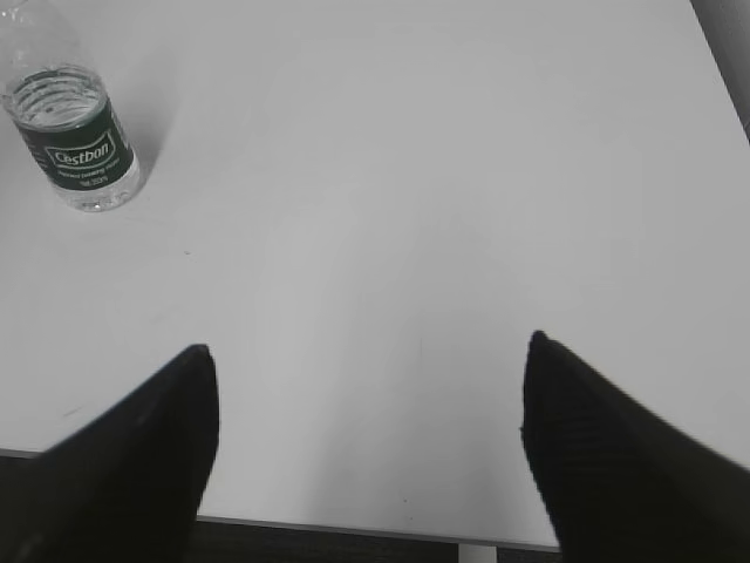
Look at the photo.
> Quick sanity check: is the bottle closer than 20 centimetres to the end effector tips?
no
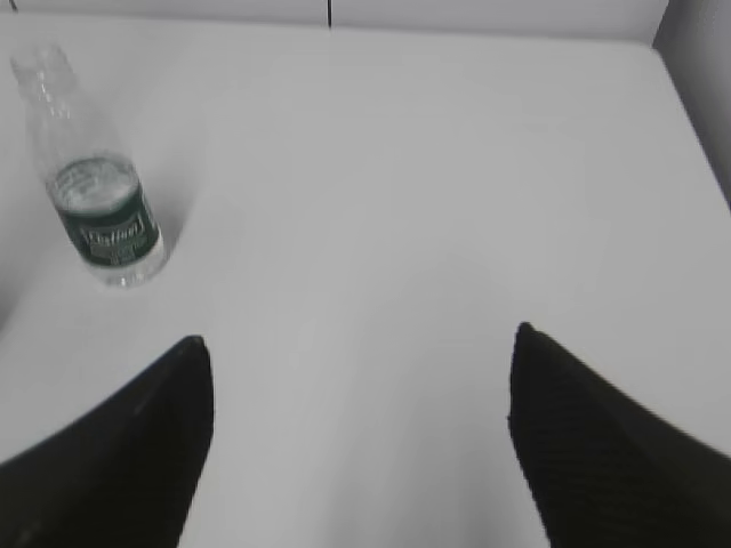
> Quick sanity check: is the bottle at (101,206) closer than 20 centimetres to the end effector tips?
no
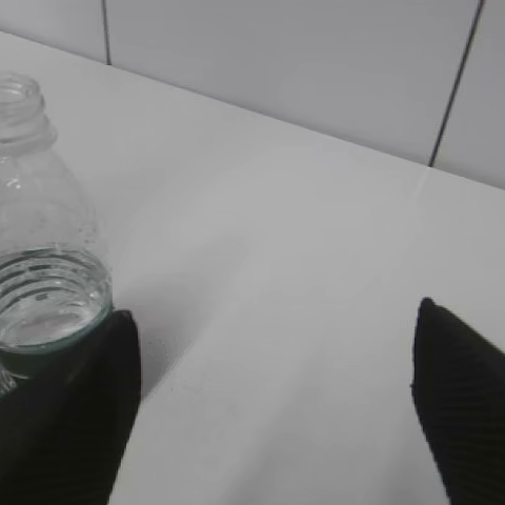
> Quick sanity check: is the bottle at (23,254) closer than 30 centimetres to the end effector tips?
yes
